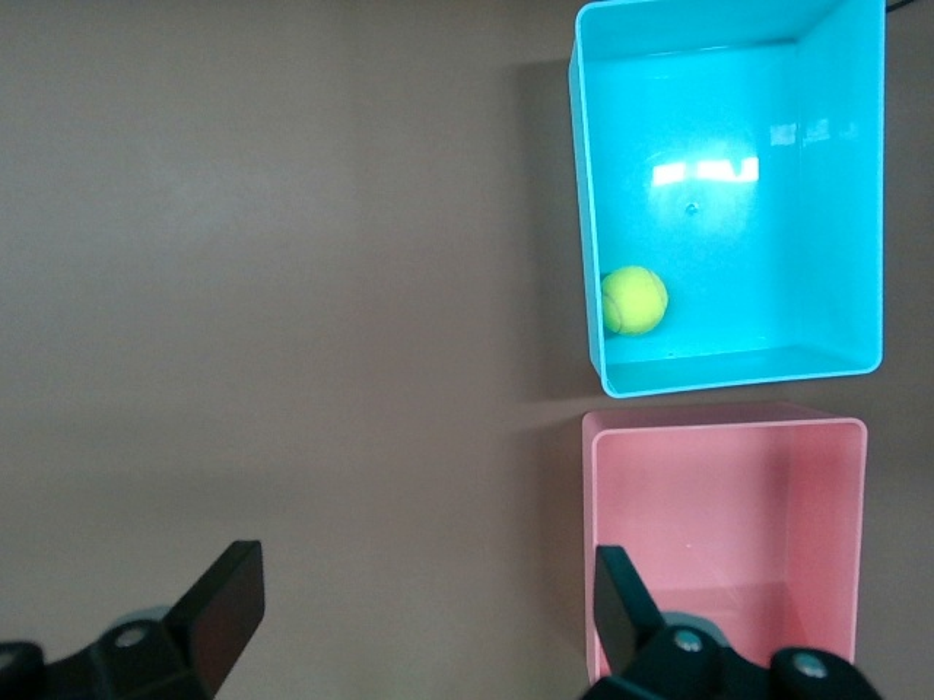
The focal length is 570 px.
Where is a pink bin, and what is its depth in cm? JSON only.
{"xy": [731, 502], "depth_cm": 60.2}
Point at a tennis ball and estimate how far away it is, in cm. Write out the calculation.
Position in the image: (634, 290)
Edge pixels: (633, 265), (637, 334)
Size in pixels = sqrt((637 - 633)**2 + (334 - 265)**2) = 69 px
Actual size ~ 6.5 cm
Depth = focal length * actual size / size in pixels = 570 * 6.5 / 69 = 53.7 cm
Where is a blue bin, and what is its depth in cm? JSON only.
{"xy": [727, 115], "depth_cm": 54.6}
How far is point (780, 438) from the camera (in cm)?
59.1
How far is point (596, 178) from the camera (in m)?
0.557
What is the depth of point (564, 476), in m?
0.598
